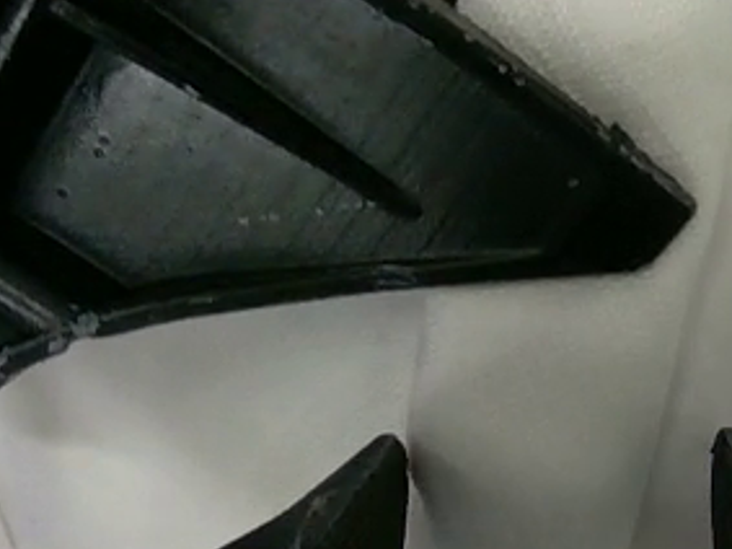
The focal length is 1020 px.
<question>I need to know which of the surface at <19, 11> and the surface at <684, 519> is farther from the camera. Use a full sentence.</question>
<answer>Looking at the surface at <19, 11> and the surface at <684, 519>, the one further back is the surface at <684, 519>.</answer>
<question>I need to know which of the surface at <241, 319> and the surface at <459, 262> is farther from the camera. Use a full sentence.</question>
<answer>Looking at the surface at <241, 319> and the surface at <459, 262>, the one further back is the surface at <241, 319>.</answer>
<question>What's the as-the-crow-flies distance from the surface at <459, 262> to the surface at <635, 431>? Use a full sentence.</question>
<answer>A string stretched from the surface at <459, 262> to the surface at <635, 431> would measure 0.042 m.</answer>
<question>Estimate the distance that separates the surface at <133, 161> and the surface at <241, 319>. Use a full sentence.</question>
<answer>As the crow flies, the surface at <133, 161> to the surface at <241, 319> is 0.080 m.</answer>
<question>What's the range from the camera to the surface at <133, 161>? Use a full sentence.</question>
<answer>The camera is separated from the surface at <133, 161> by 0.135 m.</answer>
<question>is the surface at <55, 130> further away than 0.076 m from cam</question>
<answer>Yes</answer>
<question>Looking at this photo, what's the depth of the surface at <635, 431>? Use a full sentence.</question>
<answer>The distance between the lens and the surface at <635, 431> is 0.151 m.</answer>
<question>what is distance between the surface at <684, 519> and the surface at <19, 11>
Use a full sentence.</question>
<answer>Measured point to point, the surface at <684, 519> and the surface at <19, 11> are 0.112 m apart.</answer>
